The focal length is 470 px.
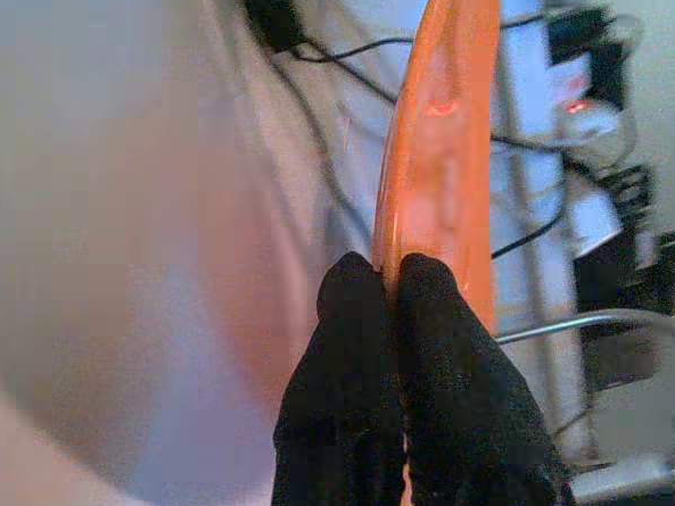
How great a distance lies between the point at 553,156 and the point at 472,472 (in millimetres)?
459

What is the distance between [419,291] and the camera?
78mm

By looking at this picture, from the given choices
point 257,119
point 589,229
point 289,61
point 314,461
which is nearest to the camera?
point 314,461

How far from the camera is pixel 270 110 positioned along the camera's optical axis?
33.3cm

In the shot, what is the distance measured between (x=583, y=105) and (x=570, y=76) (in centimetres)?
3.5

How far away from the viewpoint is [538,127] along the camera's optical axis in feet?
1.443

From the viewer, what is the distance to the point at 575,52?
18.31 inches

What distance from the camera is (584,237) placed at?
0.481 meters

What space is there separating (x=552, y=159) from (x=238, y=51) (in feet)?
1.054

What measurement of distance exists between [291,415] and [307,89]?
386 millimetres

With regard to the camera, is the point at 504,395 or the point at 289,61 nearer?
the point at 504,395

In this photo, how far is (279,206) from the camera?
0.298 m

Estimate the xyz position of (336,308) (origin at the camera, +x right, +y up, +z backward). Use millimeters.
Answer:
(0, -9, -74)

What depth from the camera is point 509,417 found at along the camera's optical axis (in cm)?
6.0

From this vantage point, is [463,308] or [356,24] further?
[356,24]

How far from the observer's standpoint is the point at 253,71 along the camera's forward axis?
1.059 ft

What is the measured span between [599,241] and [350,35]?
1.095 ft

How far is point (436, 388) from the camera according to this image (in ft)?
0.209

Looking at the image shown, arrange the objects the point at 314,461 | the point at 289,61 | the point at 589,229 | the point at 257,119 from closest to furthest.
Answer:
the point at 314,461 < the point at 257,119 < the point at 289,61 < the point at 589,229

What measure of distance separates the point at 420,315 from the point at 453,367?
11 mm

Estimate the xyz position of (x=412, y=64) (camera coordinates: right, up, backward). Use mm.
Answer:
(19, 47, -114)

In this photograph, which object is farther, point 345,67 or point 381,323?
point 345,67

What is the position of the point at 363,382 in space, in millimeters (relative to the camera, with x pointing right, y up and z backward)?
(4, -18, -63)
